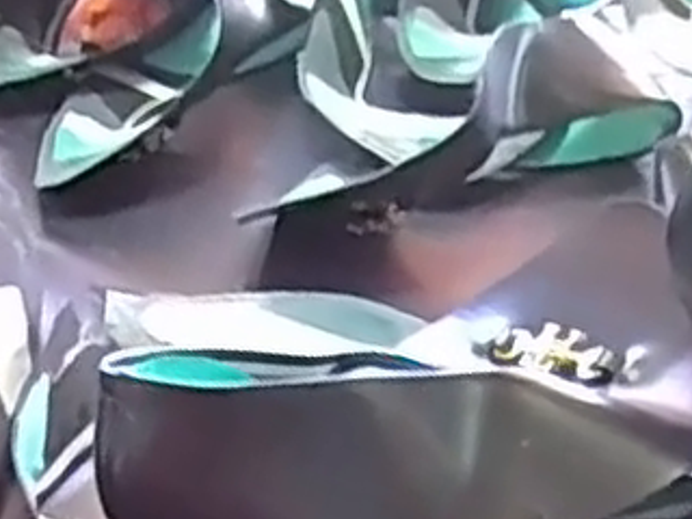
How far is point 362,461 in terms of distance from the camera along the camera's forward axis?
16.51 inches

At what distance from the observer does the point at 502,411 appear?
42.6 centimetres

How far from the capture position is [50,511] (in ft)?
1.691

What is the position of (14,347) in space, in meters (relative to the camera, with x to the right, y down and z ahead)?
(-0.123, 0.033, 0.522)

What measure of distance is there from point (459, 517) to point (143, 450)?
0.096m

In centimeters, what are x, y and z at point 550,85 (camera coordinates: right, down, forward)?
(10.7, -9.1, 74.3)

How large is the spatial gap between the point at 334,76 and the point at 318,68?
0.043 feet

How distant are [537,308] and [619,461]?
0.477 feet

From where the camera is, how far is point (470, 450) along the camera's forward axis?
422mm

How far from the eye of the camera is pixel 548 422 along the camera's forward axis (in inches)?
16.87

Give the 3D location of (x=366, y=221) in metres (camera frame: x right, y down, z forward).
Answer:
(0.010, -0.019, 0.701)

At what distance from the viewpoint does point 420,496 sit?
1.376ft

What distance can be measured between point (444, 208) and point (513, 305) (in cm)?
18.6

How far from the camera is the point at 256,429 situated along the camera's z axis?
0.415 m

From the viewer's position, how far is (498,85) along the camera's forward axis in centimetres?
71.2

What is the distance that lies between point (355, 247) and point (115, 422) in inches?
13.30

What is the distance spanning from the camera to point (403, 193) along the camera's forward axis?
695 millimetres

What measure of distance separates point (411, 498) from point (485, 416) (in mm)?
33
